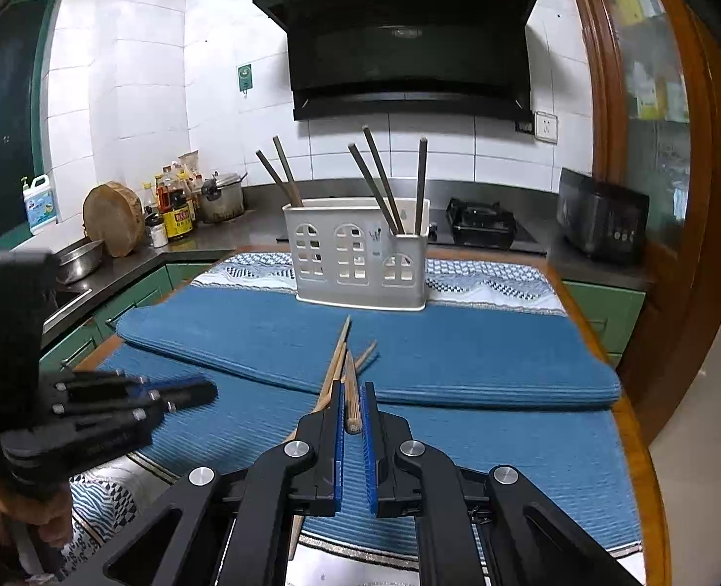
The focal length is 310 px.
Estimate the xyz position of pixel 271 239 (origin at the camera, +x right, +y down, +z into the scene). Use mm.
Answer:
(-260, -161, 868)

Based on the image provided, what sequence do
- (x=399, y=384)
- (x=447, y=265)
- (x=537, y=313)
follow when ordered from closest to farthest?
(x=399, y=384)
(x=537, y=313)
(x=447, y=265)

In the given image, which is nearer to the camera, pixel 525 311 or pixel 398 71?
pixel 525 311

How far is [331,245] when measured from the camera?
0.397 metres

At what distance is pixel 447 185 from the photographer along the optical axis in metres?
1.082

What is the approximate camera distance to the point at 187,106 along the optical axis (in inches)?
44.44

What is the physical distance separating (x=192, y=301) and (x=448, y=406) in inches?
17.48

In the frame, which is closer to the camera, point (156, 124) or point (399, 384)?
point (399, 384)

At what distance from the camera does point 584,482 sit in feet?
0.543

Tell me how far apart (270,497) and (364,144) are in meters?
1.220

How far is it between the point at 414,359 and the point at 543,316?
8.49 inches

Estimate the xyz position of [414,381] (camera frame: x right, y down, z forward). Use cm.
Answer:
(5.3, 8.6, 28.7)

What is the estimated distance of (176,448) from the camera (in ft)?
0.726

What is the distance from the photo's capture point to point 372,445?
0.081 metres

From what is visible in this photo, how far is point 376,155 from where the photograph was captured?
31.6 centimetres

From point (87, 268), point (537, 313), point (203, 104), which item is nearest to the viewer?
point (537, 313)

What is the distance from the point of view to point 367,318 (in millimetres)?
402

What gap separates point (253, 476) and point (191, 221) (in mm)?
1272

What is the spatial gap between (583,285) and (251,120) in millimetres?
1374

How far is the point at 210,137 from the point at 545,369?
1535 millimetres

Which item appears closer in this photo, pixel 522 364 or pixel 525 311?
pixel 522 364

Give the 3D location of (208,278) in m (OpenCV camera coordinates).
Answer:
(-0.304, -0.033, 0.558)

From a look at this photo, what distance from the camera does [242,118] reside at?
1.130 metres
